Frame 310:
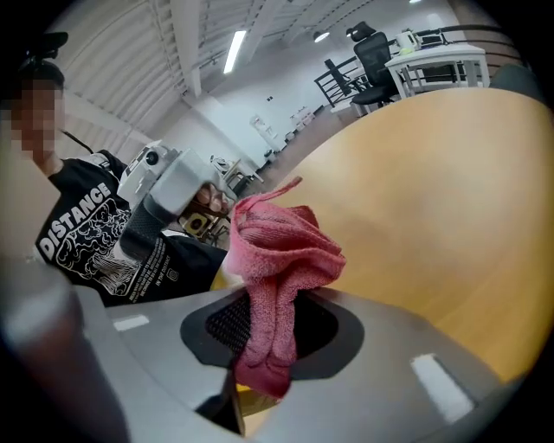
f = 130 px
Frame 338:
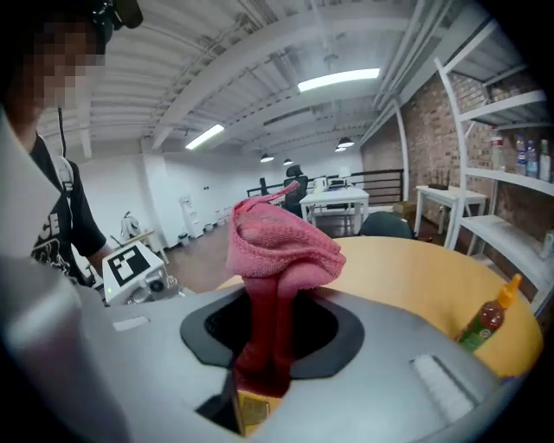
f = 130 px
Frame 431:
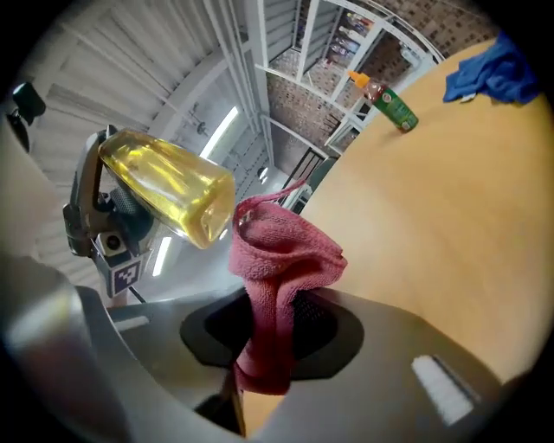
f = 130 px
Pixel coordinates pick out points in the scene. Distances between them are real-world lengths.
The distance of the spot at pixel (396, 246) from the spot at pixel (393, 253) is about 0.01 m.
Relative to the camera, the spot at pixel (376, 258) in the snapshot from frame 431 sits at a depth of 0.14 m.
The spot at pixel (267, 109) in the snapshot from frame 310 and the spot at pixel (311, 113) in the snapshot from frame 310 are 1.50 m apart.
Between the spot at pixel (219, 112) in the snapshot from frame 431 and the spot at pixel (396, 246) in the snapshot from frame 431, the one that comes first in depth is the spot at pixel (396, 246) in the snapshot from frame 431.
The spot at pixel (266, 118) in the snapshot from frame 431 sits 2.99 m from the camera.
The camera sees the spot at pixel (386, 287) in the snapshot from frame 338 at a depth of 0.27 m.
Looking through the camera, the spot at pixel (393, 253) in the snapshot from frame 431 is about 0.12 m away.
